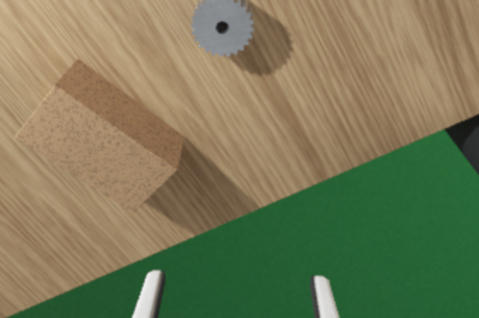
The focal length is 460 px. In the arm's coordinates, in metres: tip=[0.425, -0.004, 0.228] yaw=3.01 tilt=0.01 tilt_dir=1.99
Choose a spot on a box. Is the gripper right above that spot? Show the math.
Box: at (103, 137)
Spot straight below the gripper: (242, 38)
Gap right in the image ≈ -0.107 m
Gap up in the image ≈ -0.073 m
Image right, in the arm's axes = (cos(yaw), sin(yaw)) = (cos(3.01), sin(3.01)) = (-0.991, 0.131)
Image up, in the arm's axes = (-sin(yaw), cos(yaw)) = (-0.131, -0.991)
Move = gap right × image right + gap up × image up = -0.107 × (-0.991, 0.131) + (-0.073) × (-0.131, -0.991) = (0.116, 0.058) m
New position = tip + move = (0.425, -0.004) + (0.116, 0.058) = (0.541, 0.054) m
Distance to move = √(0.116² + 0.058²) = 0.130 m
Lined up (within 0.02 m)? 0.130 ≥ 0.02, so no
